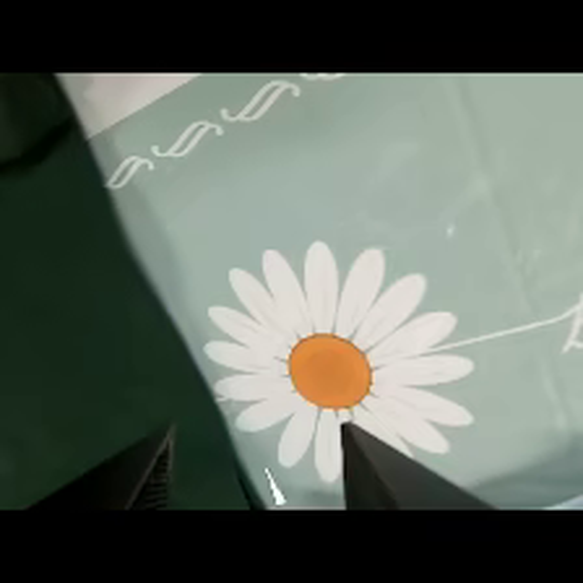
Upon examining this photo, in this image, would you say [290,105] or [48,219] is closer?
[290,105]

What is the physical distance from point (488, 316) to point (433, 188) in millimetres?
55

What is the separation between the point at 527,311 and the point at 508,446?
62mm

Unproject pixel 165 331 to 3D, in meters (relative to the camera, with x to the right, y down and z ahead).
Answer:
(-0.042, 0.003, 0.288)

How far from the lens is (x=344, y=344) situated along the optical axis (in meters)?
0.258

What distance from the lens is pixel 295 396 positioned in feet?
0.915

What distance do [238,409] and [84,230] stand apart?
11.3 centimetres

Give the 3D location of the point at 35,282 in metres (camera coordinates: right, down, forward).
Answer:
(-0.110, -0.022, 0.302)

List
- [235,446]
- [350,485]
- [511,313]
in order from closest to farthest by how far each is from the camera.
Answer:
1. [350,485]
2. [511,313]
3. [235,446]

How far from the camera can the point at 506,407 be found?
9.67 inches

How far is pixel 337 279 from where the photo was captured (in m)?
0.247

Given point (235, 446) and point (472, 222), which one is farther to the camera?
point (235, 446)

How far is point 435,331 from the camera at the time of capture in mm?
242

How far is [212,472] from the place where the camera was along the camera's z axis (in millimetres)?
317

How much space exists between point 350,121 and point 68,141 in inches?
4.87

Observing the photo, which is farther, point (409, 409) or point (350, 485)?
point (409, 409)

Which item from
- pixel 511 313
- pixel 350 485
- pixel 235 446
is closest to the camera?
pixel 350 485

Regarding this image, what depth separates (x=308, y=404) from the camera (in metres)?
0.278

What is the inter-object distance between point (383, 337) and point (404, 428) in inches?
1.78

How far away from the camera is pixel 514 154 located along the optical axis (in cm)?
20.7

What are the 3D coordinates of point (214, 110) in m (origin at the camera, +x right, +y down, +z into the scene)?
(-0.015, -0.084, 0.234)

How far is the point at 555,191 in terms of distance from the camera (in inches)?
8.16

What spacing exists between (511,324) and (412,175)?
6.9cm
